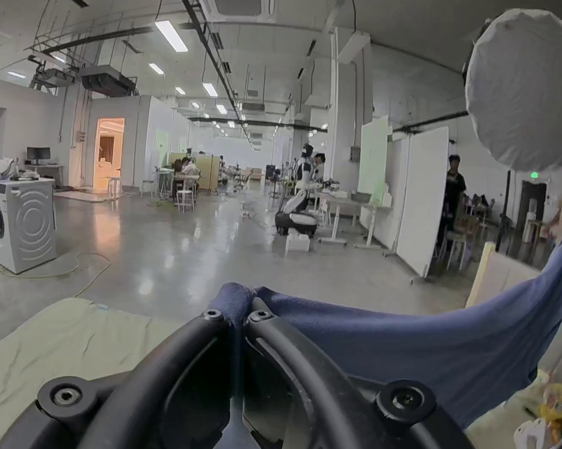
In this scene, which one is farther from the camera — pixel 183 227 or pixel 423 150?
pixel 183 227

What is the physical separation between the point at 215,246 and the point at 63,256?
6.435 ft

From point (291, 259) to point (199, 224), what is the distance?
195.2 centimetres

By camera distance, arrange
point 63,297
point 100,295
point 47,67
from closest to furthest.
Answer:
point 63,297 < point 100,295 < point 47,67

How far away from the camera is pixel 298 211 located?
4113 millimetres

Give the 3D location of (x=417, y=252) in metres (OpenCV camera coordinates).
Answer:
(1.759, 0.397, 2.809)

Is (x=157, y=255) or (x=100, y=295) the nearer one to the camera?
(x=100, y=295)

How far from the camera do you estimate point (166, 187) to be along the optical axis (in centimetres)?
591.5

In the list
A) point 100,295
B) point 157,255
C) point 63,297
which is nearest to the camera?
point 63,297

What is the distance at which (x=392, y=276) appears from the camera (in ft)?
9.07

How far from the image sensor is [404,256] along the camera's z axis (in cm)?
314.7

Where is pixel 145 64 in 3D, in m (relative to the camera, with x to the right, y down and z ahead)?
(-4.004, -4.895, 5.408)

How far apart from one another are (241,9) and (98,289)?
3641 mm

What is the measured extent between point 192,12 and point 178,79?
4.04 meters

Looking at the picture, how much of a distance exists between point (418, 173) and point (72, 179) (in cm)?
795.3

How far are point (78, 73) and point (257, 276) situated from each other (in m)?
6.66

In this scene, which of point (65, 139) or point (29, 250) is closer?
point (29, 250)

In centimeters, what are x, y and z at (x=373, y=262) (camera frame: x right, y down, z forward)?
(129.0, 53.8, 323.2)

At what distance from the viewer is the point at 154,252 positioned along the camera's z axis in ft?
8.52

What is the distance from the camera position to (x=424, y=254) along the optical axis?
8.708ft

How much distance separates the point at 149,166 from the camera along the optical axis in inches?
232.99

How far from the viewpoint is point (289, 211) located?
159.35 inches

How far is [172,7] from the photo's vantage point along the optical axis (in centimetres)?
313.9
